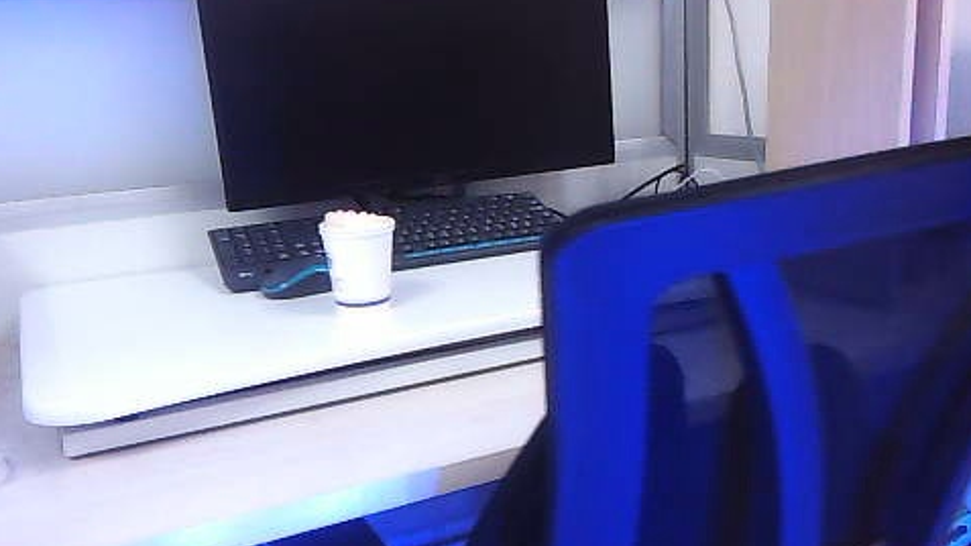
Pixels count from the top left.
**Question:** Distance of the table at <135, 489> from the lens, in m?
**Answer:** 0.721 m

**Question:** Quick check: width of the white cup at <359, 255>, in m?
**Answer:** 0.067 m

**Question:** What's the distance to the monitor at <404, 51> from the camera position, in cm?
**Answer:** 121.8 cm

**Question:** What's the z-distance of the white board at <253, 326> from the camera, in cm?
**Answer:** 92.9 cm

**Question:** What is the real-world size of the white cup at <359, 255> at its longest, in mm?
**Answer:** 100 mm

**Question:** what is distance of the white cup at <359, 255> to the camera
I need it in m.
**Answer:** 0.948 m

